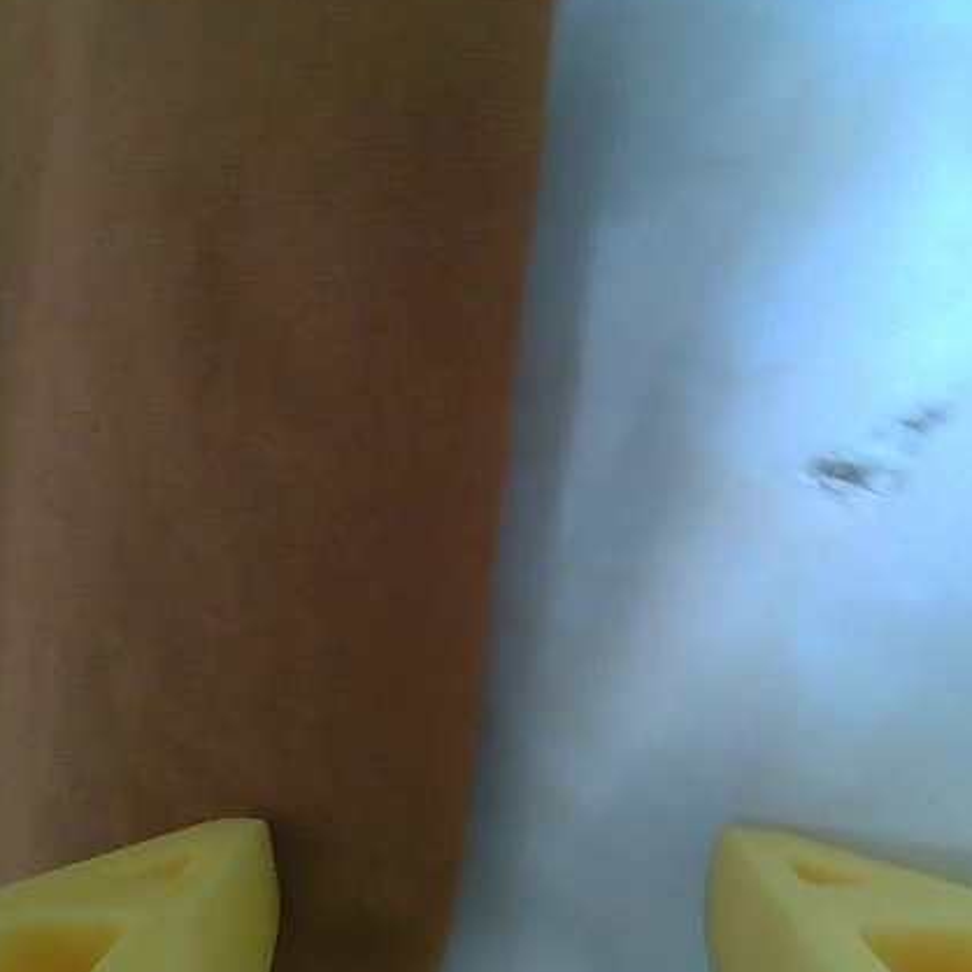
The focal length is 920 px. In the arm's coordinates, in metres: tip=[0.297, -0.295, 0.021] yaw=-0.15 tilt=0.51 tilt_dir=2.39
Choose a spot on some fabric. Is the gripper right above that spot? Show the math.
Fabric: pixel (131, 433)
Where the gripper would land: (526, 827)
Error right in the picture ≈ -0.041 m
Error up in the picture ≈ 0.043 m
Picture right, in the arm's axes = (cos(yaw), sin(yaw)) = (cos(-0.15), sin(-0.15)) = (0.989, -0.149)
Picture up, in the arm's axes = (-sin(yaw), cos(yaw)) = (0.149, 0.989)
Move = error right × picture right + error up × picture up = -0.041 × (0.989, -0.149) + 0.043 × (0.149, 0.989) = (-0.034, 0.049) m
Goal = tip + move = (0.297, -0.295) + (-0.034, 0.049) = (0.263, -0.246) m
Length of the move = √((-0.034)² + 0.049²) = 0.060 m
Lined up (within 0.02 m)? 0.060 ≥ 0.02, so no
